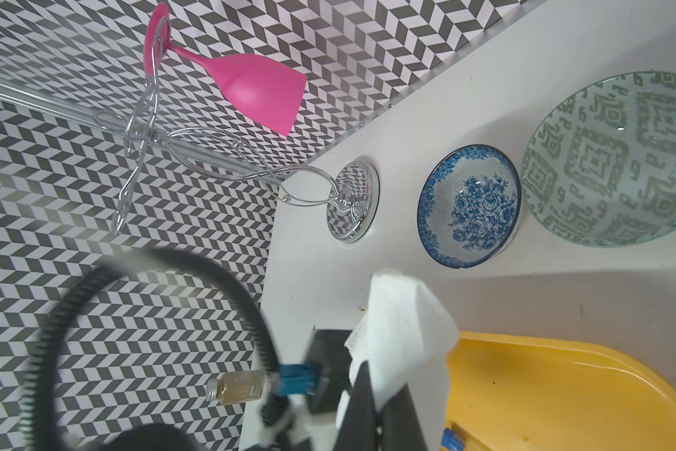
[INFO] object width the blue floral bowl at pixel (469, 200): 4.0in.
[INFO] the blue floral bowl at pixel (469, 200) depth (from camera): 13.0in.
